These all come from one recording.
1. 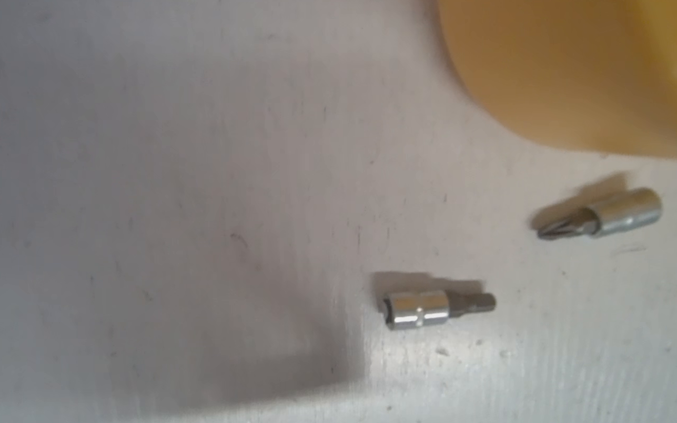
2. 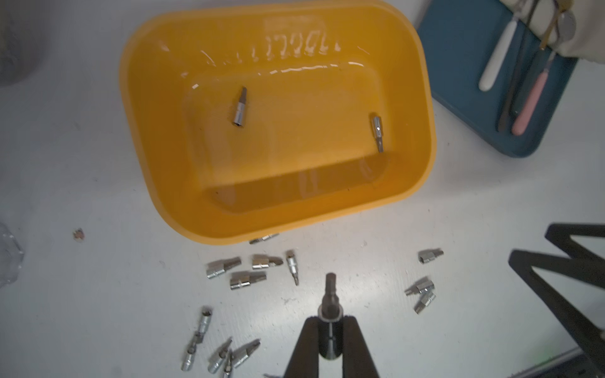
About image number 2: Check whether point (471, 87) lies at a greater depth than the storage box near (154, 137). yes
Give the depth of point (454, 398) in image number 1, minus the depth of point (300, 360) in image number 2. 5.6 cm
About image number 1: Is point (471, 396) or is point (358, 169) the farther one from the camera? point (471, 396)
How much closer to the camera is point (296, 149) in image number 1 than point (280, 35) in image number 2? 9.6 cm
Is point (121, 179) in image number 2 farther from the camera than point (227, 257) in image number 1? yes
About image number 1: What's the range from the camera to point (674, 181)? 12.3 cm
